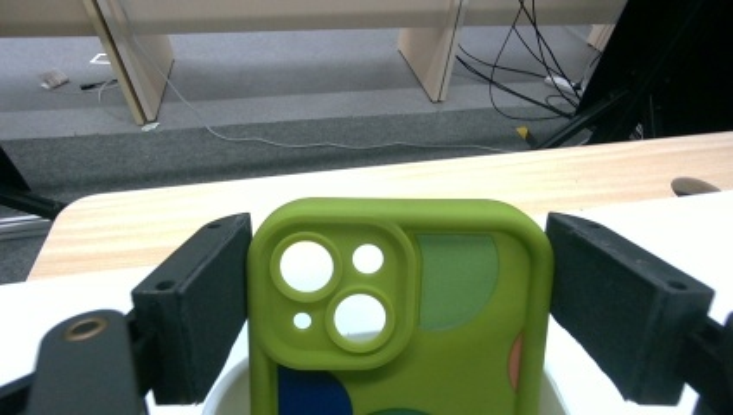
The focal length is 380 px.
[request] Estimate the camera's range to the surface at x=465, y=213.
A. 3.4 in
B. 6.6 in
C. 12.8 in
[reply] A
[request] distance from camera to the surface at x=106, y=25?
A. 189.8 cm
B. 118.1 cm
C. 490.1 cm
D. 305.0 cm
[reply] B
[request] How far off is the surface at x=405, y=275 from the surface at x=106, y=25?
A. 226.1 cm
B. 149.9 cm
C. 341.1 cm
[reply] B
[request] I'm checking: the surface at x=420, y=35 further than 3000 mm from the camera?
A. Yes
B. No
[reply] B
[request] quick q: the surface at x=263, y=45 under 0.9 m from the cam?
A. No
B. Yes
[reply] A
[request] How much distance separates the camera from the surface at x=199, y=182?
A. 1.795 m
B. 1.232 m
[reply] B
